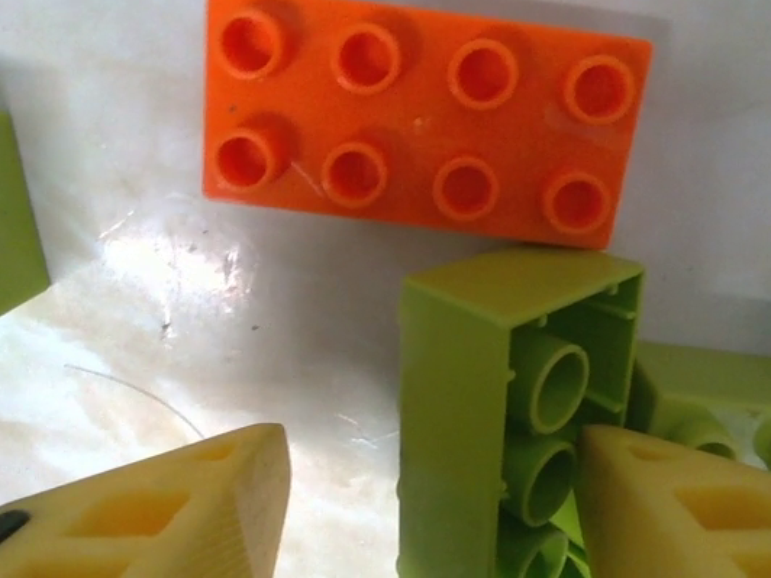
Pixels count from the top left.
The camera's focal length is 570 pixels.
(1) A caption banner slides in from one edge of the photo. From which edge, bottom or top, must it come to cover the square lime brick at (5, 262) before the orange brick at (352, 107)?
Solution: bottom
(2) With y measured upward from the image's bottom edge, which of the orange brick at (352, 107) or the square lime brick at (5, 262) comes first when sorting by y ascending?
Solution: the square lime brick
(3) If a tool sweeps the square lime brick at (5, 262) rightward in the camera image, does the square lime brick at (5, 262) get closer to the orange brick at (352, 107)?
Solution: yes
(4) In the camera image, which side of the square lime brick at (5, 262), left or right, is the one nearer the gripper?
Solution: right
